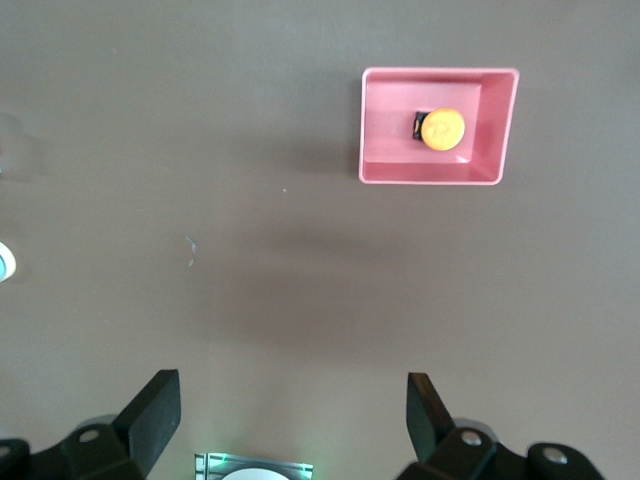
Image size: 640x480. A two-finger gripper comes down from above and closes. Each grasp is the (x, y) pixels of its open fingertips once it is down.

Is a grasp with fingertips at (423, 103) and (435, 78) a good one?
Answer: No

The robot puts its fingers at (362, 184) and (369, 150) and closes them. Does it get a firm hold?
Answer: No

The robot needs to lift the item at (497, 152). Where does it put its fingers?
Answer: [[426, 194], [446, 156]]

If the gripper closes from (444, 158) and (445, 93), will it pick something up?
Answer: Yes

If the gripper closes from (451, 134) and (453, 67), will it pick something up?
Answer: No

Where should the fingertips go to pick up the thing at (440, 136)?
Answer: [[423, 155], [447, 96]]

